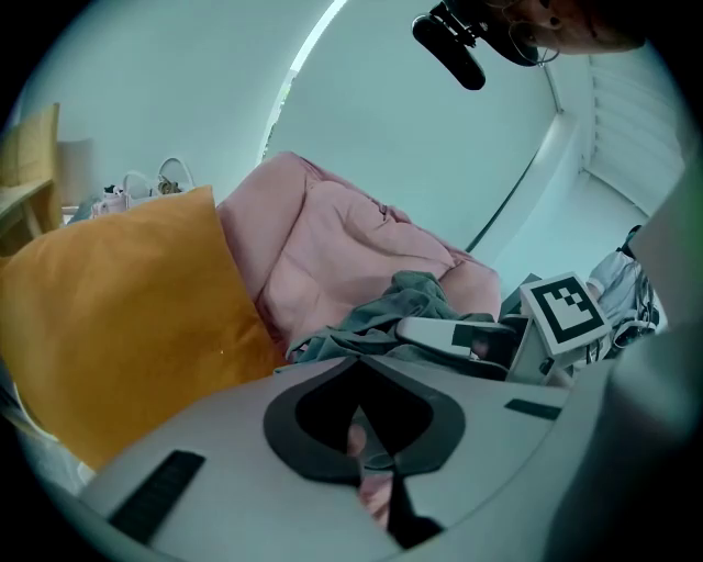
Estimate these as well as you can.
please estimate depth for the spot at pixel (x=301, y=246)
Report lengths in cm. Number only.
35.5
Work out whether the spot at pixel (x=411, y=156) or the spot at pixel (x=339, y=211) is the more distant one.
spot at pixel (x=411, y=156)
In the actual world, the spot at pixel (x=339, y=211) is how far from the spot at pixel (x=472, y=142)? Report lengths in cm. Number only.
92.3
Please tell me the depth of the spot at pixel (x=387, y=377) as seen from the camera. Report lengths in cm. Number only.
7.5
